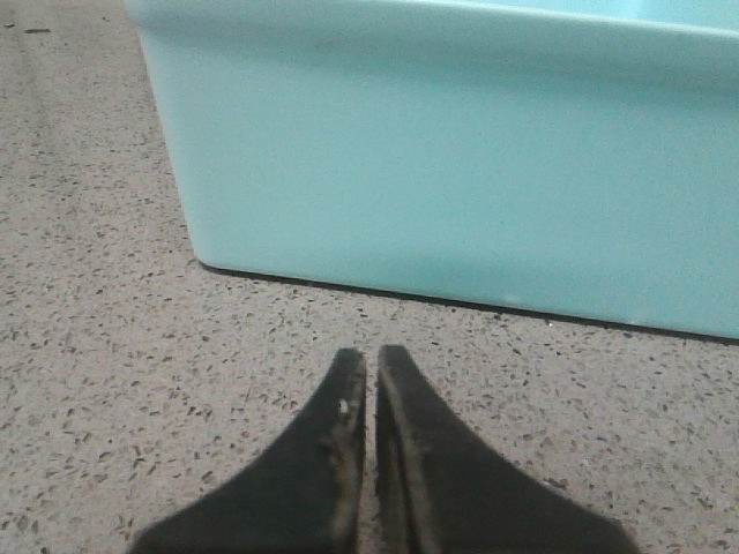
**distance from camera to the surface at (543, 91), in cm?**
The camera is 15 cm from the surface at (543, 91).

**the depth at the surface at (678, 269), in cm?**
It's roughly 18 cm from the lens.

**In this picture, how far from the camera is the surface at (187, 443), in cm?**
16 cm from the camera.

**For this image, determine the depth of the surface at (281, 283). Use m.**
Close to 0.21 m.

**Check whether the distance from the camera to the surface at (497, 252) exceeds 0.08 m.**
Yes

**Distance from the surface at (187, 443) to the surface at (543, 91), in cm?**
They're about 14 cm apart.

